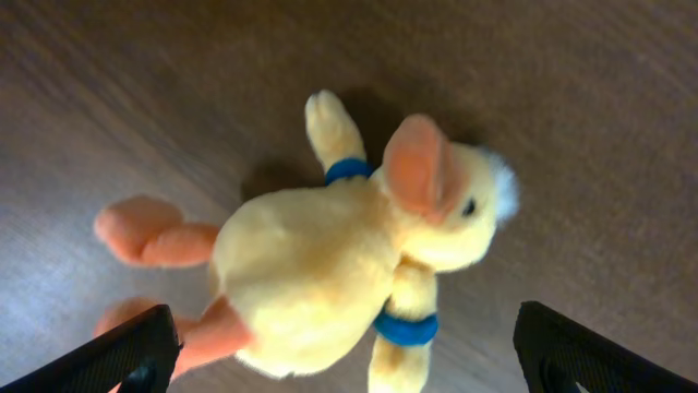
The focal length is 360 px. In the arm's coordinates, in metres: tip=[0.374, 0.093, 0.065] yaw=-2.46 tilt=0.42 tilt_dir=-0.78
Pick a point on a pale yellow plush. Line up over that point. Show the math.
Pale yellow plush: pixel (325, 251)
Going straight down, the gripper lands at: (349, 302)
Gap right in the picture ~ -0.008 m
Gap up in the picture ~ 0.016 m
Picture right, in the arm's axes = (cos(yaw), sin(yaw)) = (cos(-2.46), sin(-2.46)) = (-0.777, -0.630)
Picture up, in the arm's axes = (-sin(yaw), cos(yaw)) = (0.630, -0.777)
Move = gap right * picture right + gap up * picture up = -0.008 * (-0.777, -0.630) + 0.016 * (0.630, -0.777) = (0.016, -0.007) m
Target = tip + move = (0.374, 0.093) + (0.016, -0.007) = (0.390, 0.086) m
Distance to move = sqrt(0.016**2 + (-0.007)**2) = 0.017 m
Lined up before the move (within 0.02 m)? 0.017 < 0.02, so yes
